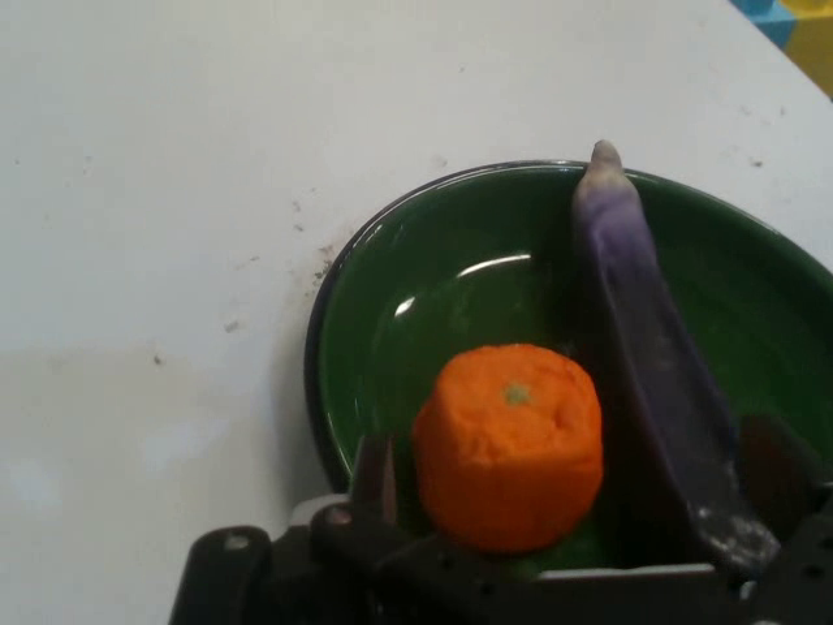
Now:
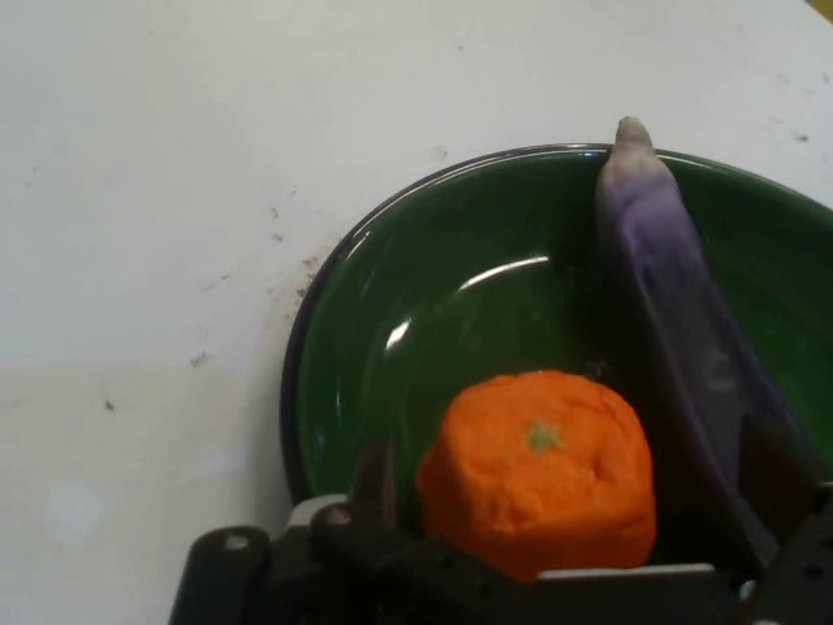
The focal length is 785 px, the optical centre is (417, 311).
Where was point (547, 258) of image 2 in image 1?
[529, 256]
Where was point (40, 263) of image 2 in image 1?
[97, 240]
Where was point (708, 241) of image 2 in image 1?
[665, 248]
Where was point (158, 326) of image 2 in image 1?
[198, 297]
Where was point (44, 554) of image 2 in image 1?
[107, 475]
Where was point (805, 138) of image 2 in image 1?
[759, 164]
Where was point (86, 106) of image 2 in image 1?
[133, 105]
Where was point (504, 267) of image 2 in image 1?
[492, 262]
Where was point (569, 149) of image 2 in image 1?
[552, 164]
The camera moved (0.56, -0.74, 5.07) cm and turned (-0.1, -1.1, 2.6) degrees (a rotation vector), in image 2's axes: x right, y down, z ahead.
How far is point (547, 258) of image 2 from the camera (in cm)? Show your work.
In image 1: (529, 256)
Lens distortion: small
With the camera's turn undone = (529, 256) rotated by (0.1, 1.1, -2.6) degrees = (542, 249)
Parallax in y = 249 - 258 = -9 px, too small to triangulate
Depth by eye: about 30.1 cm
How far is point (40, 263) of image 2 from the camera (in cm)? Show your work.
In image 1: (97, 240)
Lens distortion: small
With the camera's turn undone = (97, 240) rotated by (0.1, 1.1, -2.6) degrees = (112, 253)
Parallax in x = 112 - 40 = 72 px
Pixels from centre = 112 - 417 = -305 px
Depth = (focal length * move right - pixels from centre * move ahead) / parallax = (785 * 0.56 - (-305) * 5.07) / 72 = (439.6 - (-1546.35)) / 72 = 1985.95 / 72 = 27.6 cm
